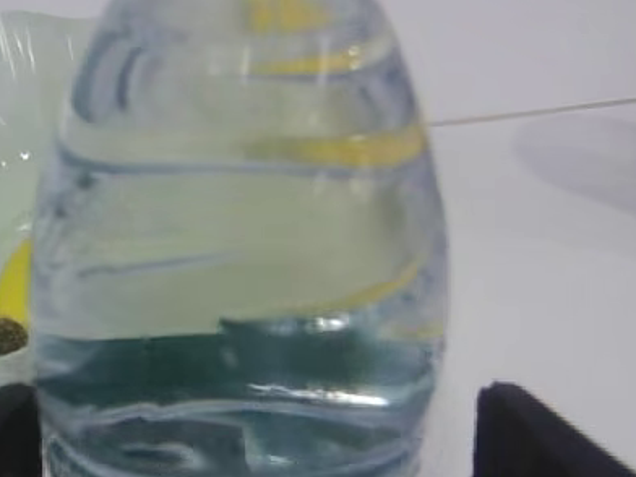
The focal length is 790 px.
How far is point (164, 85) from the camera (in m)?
0.400
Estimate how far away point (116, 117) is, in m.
0.361
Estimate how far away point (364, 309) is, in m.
0.279
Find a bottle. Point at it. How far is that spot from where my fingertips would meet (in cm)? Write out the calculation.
Where the fingertips would meet: at (261, 439), depth ≈ 12.0 cm
Bottle: at (239, 257), depth ≈ 29.7 cm
Ahead = object depth − fingertip depth = 29.7 − 12.0 = 17.7 cm
Right of the fingertips ≈ -0.5 cm
Down from the fingertips ≈ -2.2 cm
Straight-line distance = √(ahead² + right² + down²) = √(17.7² + (-0.5)² + (-2.2)²) = 17.8 cm
